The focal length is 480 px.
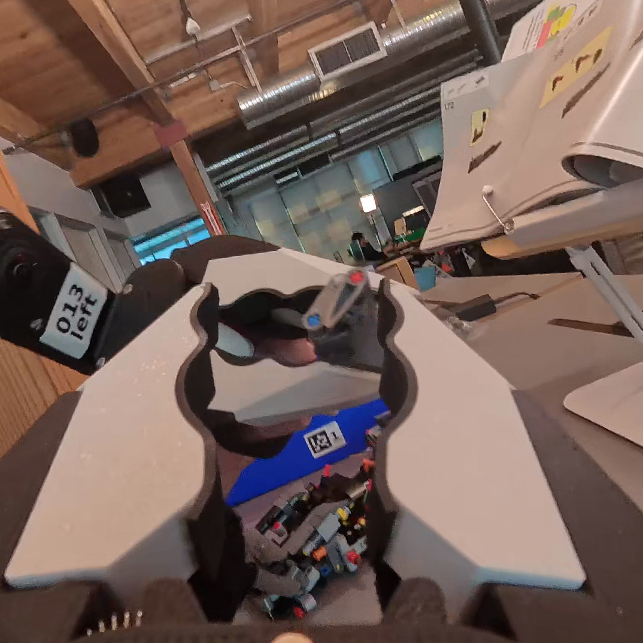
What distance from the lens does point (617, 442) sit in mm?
374

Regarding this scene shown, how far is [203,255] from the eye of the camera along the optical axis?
0.227m

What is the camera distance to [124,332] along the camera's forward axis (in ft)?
0.761

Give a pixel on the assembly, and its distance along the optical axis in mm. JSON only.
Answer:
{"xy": [336, 304], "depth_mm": 150}

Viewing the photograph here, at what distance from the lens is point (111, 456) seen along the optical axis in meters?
0.075

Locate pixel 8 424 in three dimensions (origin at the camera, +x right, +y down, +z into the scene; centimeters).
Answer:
(-50.0, 16.5, 73.3)

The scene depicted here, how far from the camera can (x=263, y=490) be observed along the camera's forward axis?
1.772 ft

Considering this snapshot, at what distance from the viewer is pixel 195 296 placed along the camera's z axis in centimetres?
12.0

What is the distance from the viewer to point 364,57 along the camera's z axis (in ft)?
15.462

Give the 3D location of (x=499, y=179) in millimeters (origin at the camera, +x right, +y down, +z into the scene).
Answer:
(168, -135, 478)

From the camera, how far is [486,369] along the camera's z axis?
9.9cm
